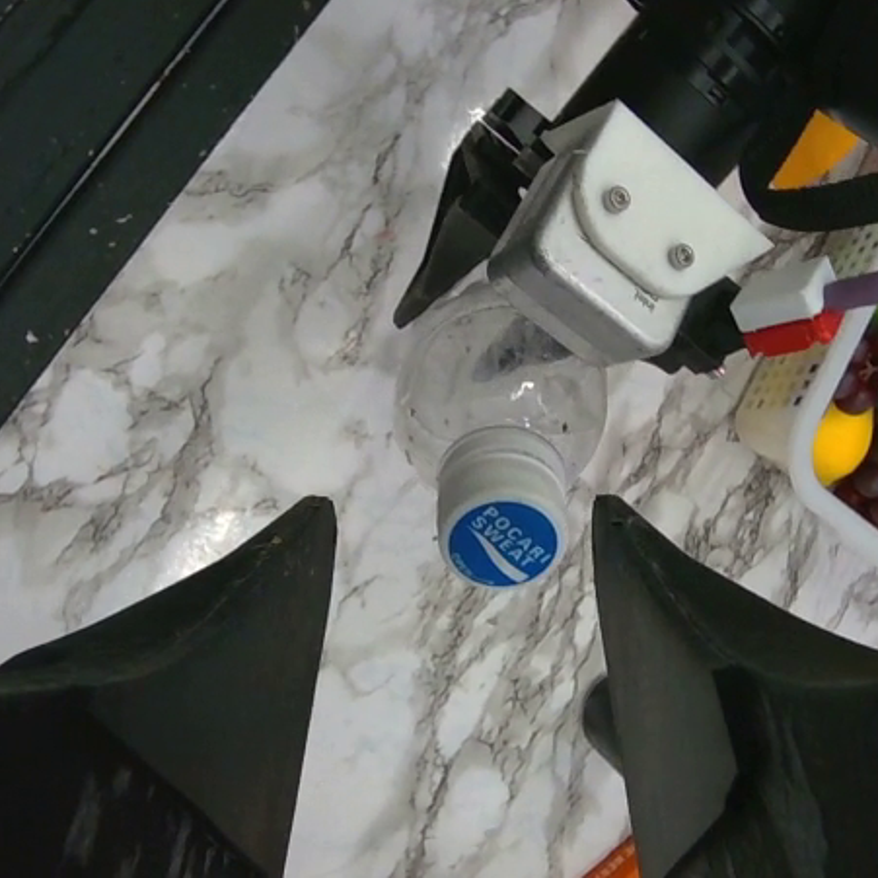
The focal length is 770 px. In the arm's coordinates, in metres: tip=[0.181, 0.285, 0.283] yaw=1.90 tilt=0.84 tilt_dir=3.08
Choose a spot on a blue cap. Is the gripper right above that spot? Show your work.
Blue cap: at (501, 532)
Where the gripper would land: (277, 403)
Error right in the image ≈ 0.015 m
Error up in the image ≈ -0.008 m
Image right, in the arm's axes = (cos(yaw), sin(yaw)) = (cos(1.90), sin(1.90)) = (-0.323, 0.946)
Image up, in the arm's axes = (-sin(yaw), cos(yaw)) = (-0.946, -0.323)
Move = error right * image right + error up * image up = 0.015 * (-0.323, 0.946) + (-0.008) * (-0.946, -0.323) = (0.003, 0.017) m
Target = tip + move = (0.181, 0.285) + (0.003, 0.017) = (0.184, 0.302) m
Length of the move = sqrt(0.003^2 + 0.017^2) = 0.017 m
Lined up (within 0.02 m)? 0.017 < 0.02, so yes
